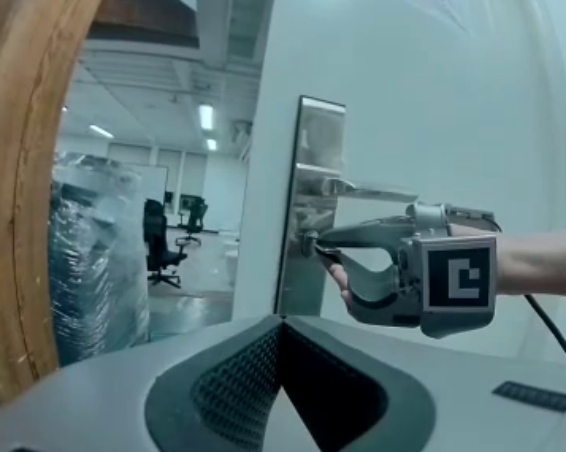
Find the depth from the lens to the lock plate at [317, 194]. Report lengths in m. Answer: Around 0.305 m.
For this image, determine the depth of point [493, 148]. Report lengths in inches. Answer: 15.3 in or so.
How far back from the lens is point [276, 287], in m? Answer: The depth is 0.318 m.
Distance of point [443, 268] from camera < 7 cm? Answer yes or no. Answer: No
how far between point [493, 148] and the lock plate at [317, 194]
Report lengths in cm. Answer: I get 41.8 cm.
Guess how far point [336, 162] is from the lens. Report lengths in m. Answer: That's 0.309 m.
